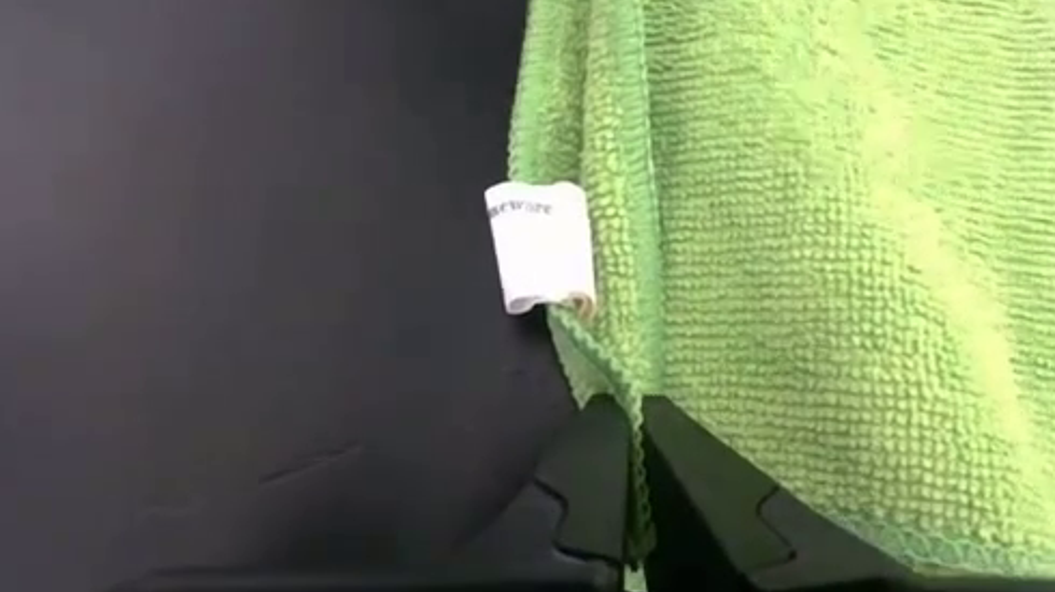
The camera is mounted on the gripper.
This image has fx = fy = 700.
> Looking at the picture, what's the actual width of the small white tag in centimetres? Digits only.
1.6
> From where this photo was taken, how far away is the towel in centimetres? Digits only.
12.5
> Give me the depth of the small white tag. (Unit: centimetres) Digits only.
11.6
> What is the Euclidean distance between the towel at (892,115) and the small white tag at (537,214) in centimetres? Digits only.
6.7
